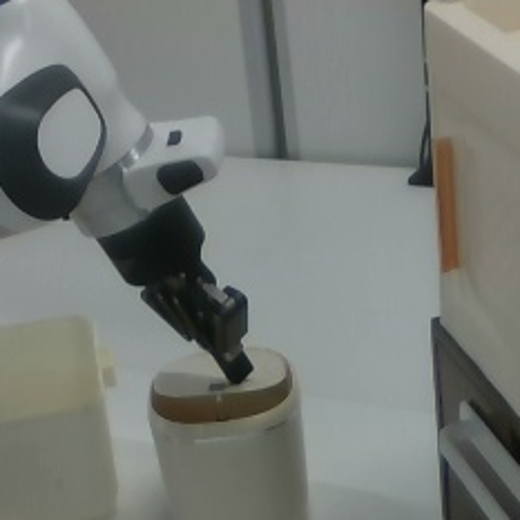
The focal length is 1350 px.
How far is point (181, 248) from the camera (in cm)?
102.6
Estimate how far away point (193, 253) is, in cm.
103.4
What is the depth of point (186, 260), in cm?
103.1
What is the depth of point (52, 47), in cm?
92.1
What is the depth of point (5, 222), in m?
0.904
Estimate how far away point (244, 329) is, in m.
1.079
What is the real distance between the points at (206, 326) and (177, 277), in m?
0.055
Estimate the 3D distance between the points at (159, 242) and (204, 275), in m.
0.049
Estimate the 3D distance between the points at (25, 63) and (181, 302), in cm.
23.2
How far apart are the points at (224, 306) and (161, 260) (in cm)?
5.9
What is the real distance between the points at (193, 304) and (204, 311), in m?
0.010
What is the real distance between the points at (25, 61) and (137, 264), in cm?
18.2
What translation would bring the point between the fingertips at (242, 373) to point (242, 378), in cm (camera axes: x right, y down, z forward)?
0.0, 0.5, -1.4
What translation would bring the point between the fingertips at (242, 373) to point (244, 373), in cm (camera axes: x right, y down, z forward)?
0.2, 0.1, -1.6
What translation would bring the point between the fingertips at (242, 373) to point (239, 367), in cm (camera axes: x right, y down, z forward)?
-0.2, -0.4, -2.1
